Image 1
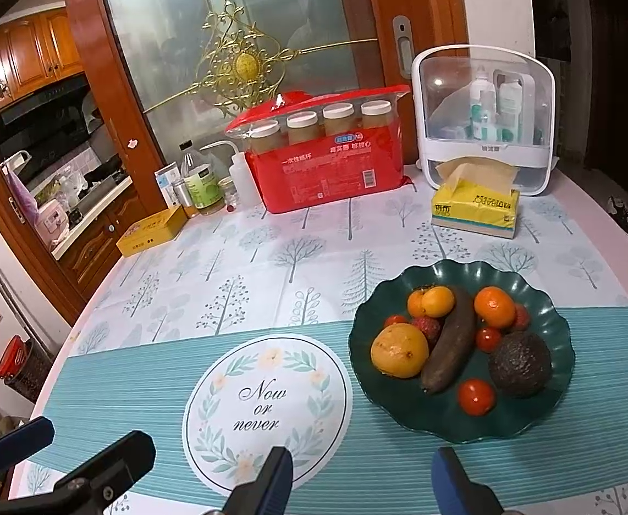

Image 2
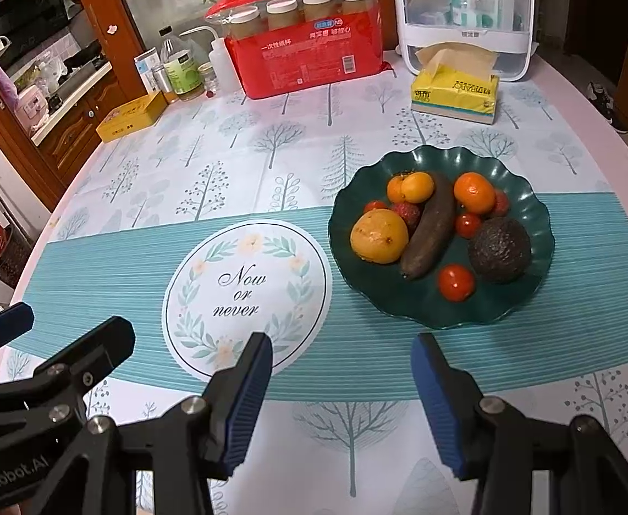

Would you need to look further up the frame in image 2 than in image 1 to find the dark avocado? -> yes
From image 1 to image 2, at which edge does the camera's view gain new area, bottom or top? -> bottom
